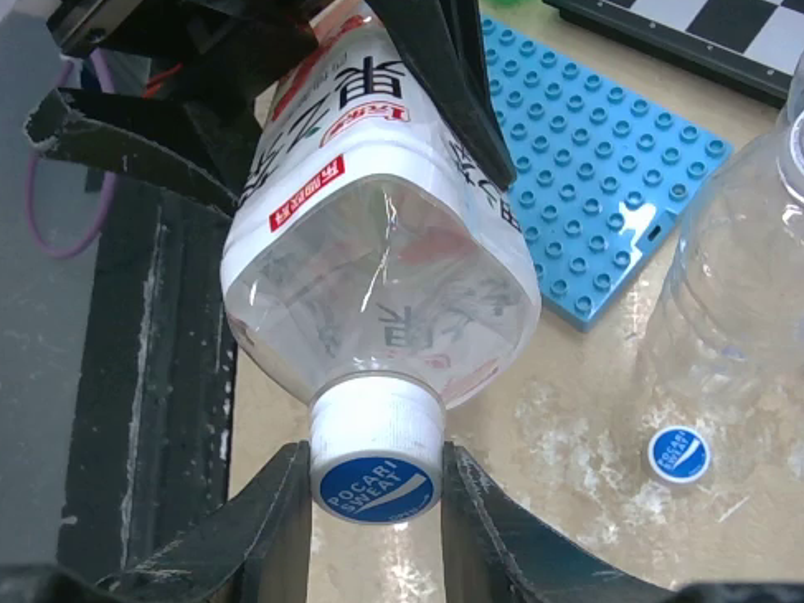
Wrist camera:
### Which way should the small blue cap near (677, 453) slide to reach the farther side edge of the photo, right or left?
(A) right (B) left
B

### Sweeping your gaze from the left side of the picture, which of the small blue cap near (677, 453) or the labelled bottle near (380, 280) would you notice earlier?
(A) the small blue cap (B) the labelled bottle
B

